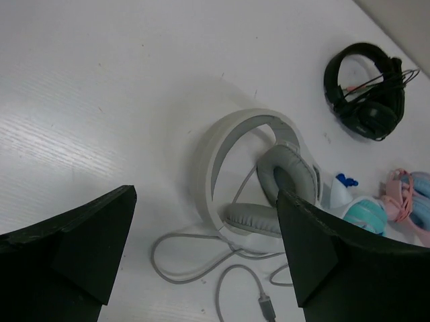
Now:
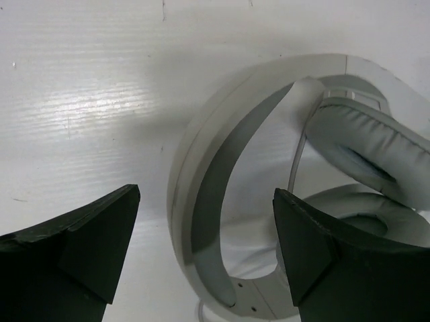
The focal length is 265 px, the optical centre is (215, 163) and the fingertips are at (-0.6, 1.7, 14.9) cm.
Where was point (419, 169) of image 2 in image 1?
[305, 178]
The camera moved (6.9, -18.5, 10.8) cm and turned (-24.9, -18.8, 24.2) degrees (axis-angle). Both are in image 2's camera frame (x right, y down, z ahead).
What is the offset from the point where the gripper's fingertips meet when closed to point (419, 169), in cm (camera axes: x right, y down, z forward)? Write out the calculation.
Match in image 1: (305, 178)
Lens distortion: small
Without the rotation = (305, 178) rotated by (24.9, 18.8, -24.2) degrees = (405, -26)
Shift in y = -26 - 169 = -195 px
Pixels from centre = -26 - 163 = -189 px
Depth = (focal length · move down - pixels from centre · move ahead) / shift = (265 · (-18.5) - (-189) · 10.8) / (-195) = (-4902.5 - (-2041.2)) / (-195) = -2861.3 / (-195) = 14.7 cm
Right of the camera ≈ 11.5 cm
Down from the camera ≈ 0.3 cm
From the fingertips = (right, down, depth) - fingertips = (11.5, 0.3, 14.7) - (-0.6, 1.7, 14.9) = (12.1, -1.4, -0.2) cm
Between the fingers? no
